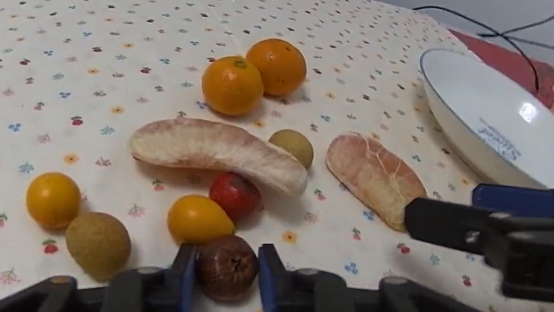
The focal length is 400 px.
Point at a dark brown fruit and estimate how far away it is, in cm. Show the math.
Pixel: (226, 266)
Edge pixels: (227, 236), (227, 303)
Size in the image = 303 − 236 = 67 px
Actual size ≈ 2.7 cm
Depth = focal length × actual size / size in the image = 400 × 2.7 / 67 = 16.1 cm
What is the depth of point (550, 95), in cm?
53.2
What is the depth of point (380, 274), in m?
0.190
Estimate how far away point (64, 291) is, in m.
0.091
